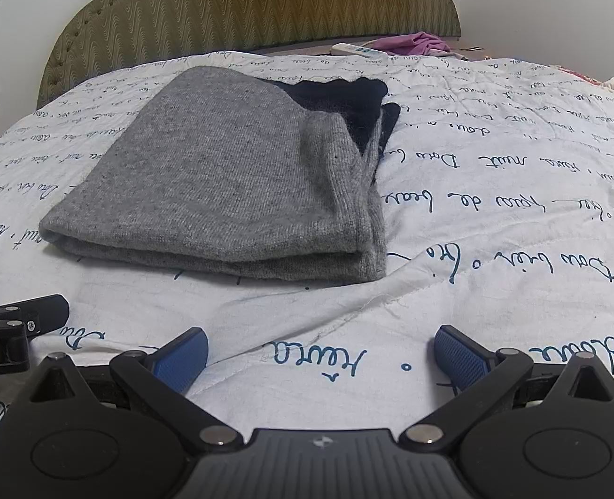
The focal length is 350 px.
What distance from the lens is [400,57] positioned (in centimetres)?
62.8

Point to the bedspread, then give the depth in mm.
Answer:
(536,215), 200 mm

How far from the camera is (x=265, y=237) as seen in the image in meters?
0.157

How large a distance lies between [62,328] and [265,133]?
0.185 m

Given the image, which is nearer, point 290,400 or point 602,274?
point 290,400

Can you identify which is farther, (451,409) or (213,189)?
(213,189)

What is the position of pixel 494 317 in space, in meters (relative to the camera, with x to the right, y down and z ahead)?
(0.086, 0.032, 0.143)

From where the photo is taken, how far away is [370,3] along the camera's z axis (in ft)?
4.191

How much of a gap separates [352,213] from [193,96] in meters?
0.183

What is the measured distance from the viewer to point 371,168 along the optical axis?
0.225 meters

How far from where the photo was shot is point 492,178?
0.244 metres

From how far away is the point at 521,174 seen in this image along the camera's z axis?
24.5 centimetres

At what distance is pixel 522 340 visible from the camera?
13.0cm

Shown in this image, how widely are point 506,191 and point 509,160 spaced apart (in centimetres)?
5.6

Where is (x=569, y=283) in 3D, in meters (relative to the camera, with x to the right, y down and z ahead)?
(0.141, 0.019, 0.151)

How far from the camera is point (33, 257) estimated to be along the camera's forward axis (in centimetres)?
19.0

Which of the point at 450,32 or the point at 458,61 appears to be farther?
the point at 450,32

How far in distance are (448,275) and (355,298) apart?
51mm
